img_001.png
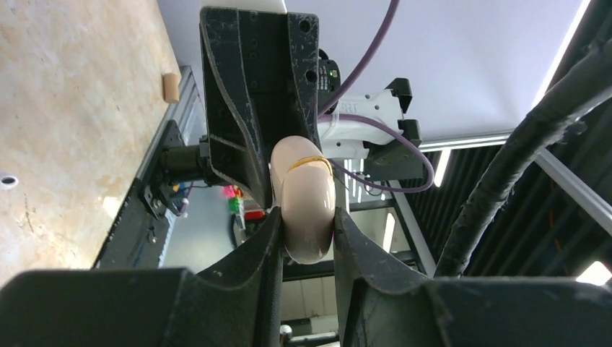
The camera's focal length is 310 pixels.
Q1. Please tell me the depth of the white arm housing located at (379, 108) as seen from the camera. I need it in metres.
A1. roughly 0.405 meters

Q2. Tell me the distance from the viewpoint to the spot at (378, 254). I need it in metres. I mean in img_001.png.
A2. roughly 0.093 meters

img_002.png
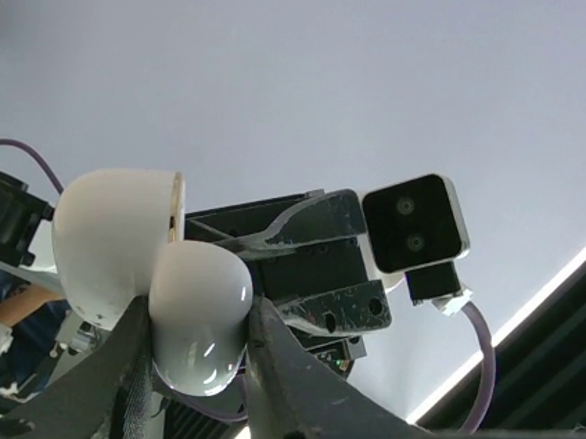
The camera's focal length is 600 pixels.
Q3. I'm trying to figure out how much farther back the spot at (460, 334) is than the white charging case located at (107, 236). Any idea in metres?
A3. roughly 0.970 meters

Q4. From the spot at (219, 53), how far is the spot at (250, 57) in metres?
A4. roughly 0.041 meters

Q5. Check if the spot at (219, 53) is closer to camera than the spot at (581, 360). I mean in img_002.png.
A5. yes

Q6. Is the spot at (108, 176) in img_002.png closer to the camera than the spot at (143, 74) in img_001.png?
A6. yes

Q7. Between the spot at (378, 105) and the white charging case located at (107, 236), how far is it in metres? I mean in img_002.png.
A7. roughly 0.767 meters

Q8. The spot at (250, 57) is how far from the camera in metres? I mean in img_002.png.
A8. roughly 0.804 meters

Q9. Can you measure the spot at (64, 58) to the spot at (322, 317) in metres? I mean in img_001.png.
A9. roughly 5.038 meters

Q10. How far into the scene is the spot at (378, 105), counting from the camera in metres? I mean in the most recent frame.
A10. roughly 0.862 meters

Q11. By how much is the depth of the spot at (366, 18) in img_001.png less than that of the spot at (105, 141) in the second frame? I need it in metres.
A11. 0.131 meters

